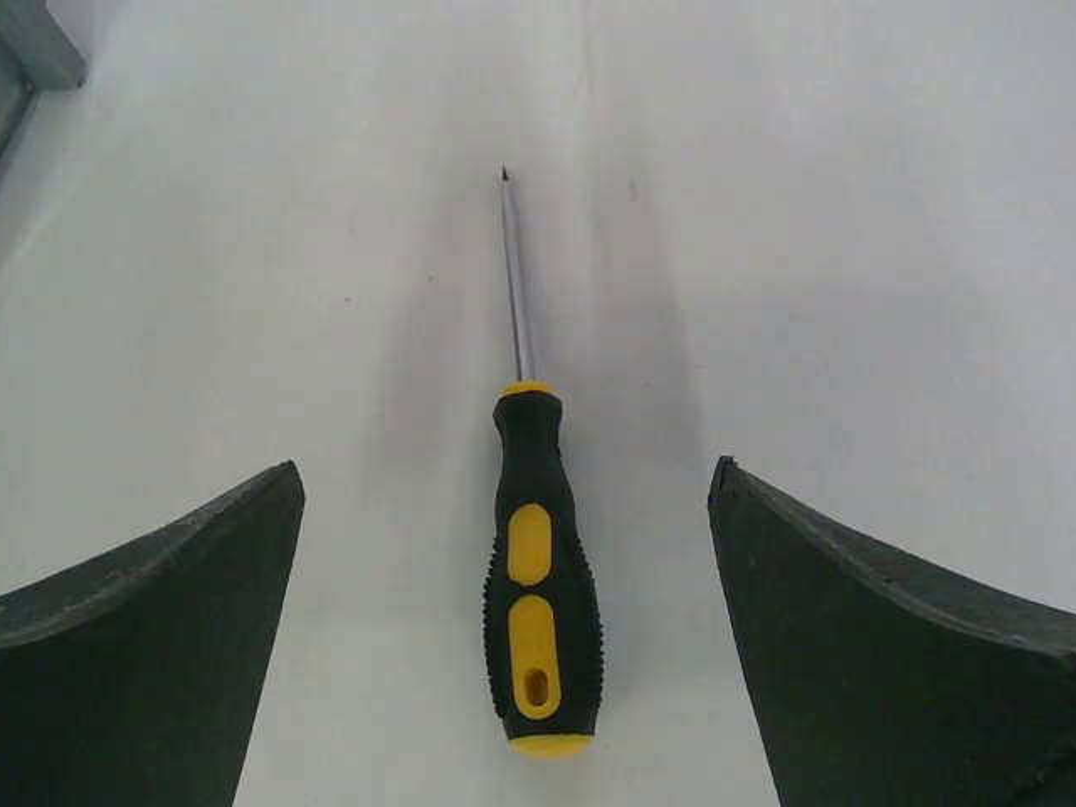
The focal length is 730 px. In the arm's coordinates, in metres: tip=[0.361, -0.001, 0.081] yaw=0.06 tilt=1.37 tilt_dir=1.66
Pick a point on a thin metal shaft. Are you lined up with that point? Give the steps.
Thin metal shaft: pixel (508, 202)
Going straight down, the gripper lands at: (524, 546)
Error right in the image: about -0.007 m
Error up in the image: about 0.137 m
Image right, in the arm's axes = (cos(yaw), sin(yaw)) = (cos(0.06), sin(0.06)) = (0.998, 0.060)
Image up, in the arm's axes = (-sin(yaw), cos(yaw)) = (-0.060, 0.998)
Move = error right * image right + error up * image up = -0.007 * (0.998, 0.060) + 0.137 * (-0.060, 0.998) = (-0.015, 0.136) m
Goal = tip + move = (0.361, -0.001) + (-0.015, 0.136) = (0.346, 0.135) m
Length of the move = sqrt((-0.015)^2 + 0.136^2) = 0.137 m
Lined up (within 0.02 m)? 0.137 >= 0.02, so no
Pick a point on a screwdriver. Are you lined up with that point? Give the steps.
Screwdriver: pixel (543, 612)
Going straight down, the gripper lands at: (524, 546)
Error right in the image: about 0.005 m
Error up in the image: about -0.017 m
Image right, in the arm's axes = (cos(yaw), sin(yaw)) = (cos(0.06), sin(0.06)) = (0.998, 0.060)
Image up, in the arm's axes = (-sin(yaw), cos(yaw)) = (-0.060, 0.998)
Move = error right * image right + error up * image up = 0.005 * (0.998, 0.060) + (-0.017) * (-0.060, 0.998) = (0.006, -0.017) m
Goal = tip + move = (0.361, -0.001) + (0.006, -0.017) = (0.367, -0.018) m
Length of the move = sqrt(0.006^2 + (-0.017)^2) = 0.018 m
Lined up (within 0.02 m)? 0.018 < 0.02, so yes
